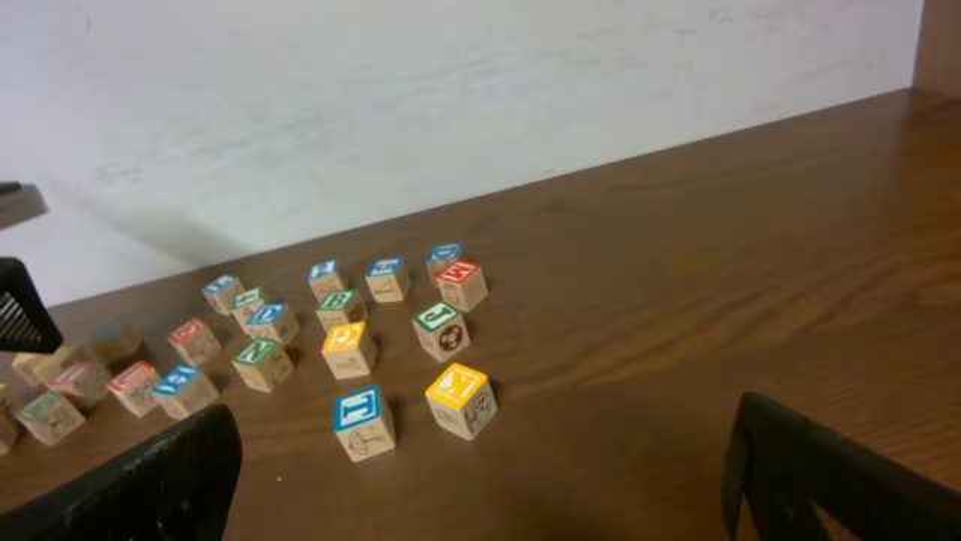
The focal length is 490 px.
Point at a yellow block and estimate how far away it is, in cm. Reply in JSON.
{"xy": [461, 380], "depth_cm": 30.3}
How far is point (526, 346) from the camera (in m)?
0.364
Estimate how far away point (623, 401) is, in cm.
29.9
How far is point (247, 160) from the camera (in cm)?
58.1
